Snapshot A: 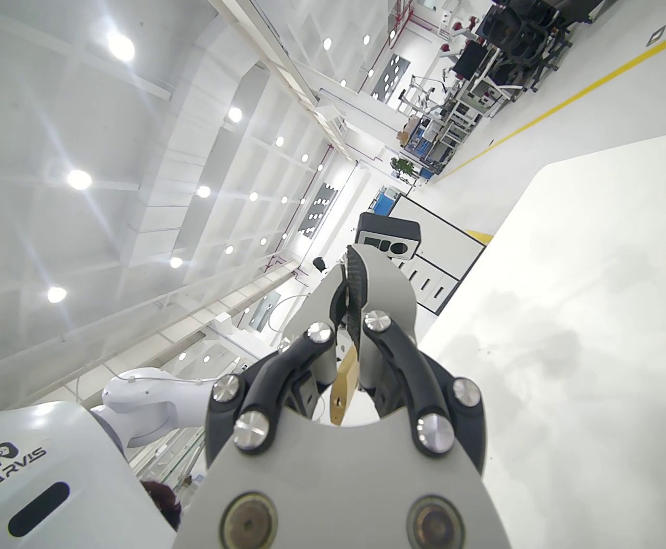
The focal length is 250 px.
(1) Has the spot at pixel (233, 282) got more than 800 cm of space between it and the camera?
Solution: No
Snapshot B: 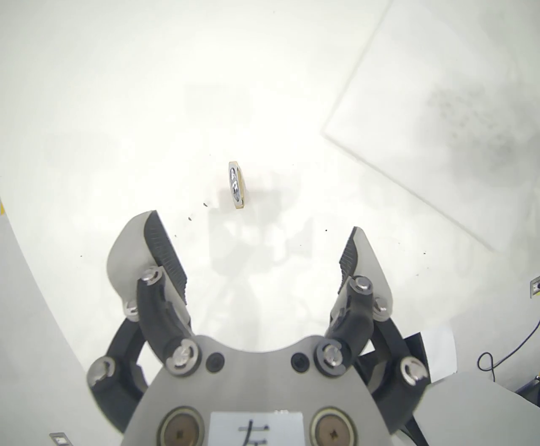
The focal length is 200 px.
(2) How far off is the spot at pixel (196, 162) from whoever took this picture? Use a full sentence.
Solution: The spot at pixel (196, 162) appears at a camera distance of 22 cm.
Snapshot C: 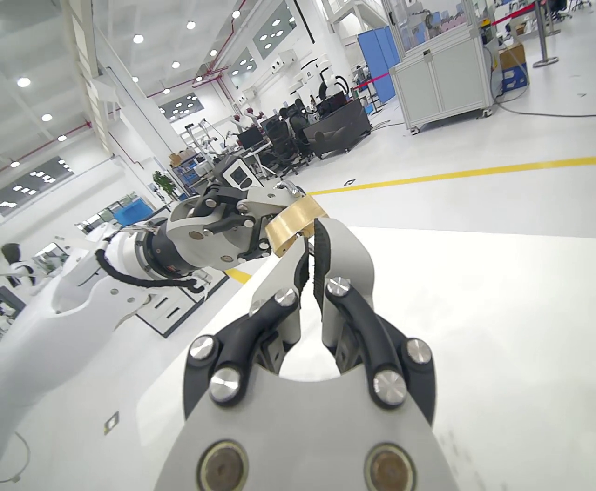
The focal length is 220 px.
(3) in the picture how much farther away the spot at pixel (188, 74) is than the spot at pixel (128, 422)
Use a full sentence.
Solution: Subtracting the depth of the spot at pixel (128, 422) from that of the spot at pixel (188, 74) gives 422 cm.
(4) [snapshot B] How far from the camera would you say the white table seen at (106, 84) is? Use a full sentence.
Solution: From where the picture was taken, the white table seen at (106, 84) is about 20 cm away.
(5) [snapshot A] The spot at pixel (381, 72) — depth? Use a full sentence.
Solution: In camera coordinates, the spot at pixel (381, 72) has a depth of 588 cm.
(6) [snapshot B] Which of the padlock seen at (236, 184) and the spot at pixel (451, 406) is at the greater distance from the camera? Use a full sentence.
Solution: Between the spot at pixel (451, 406) and the padlock seen at (236, 184), the one that lies farther from the camera is the spot at pixel (451, 406).
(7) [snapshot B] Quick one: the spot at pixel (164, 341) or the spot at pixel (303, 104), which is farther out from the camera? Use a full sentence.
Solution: Between the spot at pixel (303, 104) and the spot at pixel (164, 341), the more distant from the lens is the spot at pixel (303, 104).
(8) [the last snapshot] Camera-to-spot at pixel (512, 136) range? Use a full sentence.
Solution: The z-distance from the camera to the spot at pixel (512, 136) is 165 cm.
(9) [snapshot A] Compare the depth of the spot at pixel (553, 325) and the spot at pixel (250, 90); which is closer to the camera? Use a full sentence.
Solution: Depth-wise, of the spot at pixel (553, 325) and the spot at pixel (250, 90), the nearer is the spot at pixel (553, 325).
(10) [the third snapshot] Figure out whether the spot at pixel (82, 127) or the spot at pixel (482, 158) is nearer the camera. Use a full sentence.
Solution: Weighing the spot at pixel (482, 158) against the spot at pixel (82, 127) for camera distance, the nearer is the spot at pixel (482, 158).
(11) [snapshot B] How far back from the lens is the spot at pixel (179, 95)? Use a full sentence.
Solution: The camera is separated from the spot at pixel (179, 95) by 21 cm.
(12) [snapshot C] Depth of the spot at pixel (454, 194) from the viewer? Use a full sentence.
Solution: The spot at pixel (454, 194) has a depth from the camera of 150 cm.
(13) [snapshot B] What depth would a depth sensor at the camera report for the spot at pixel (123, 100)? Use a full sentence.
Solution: The camera sees the spot at pixel (123, 100) at a depth of 21 cm.
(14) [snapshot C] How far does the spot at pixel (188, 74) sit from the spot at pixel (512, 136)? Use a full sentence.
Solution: A straight line from the spot at pixel (512, 136) to the spot at pixel (188, 74) would be 695 cm long.
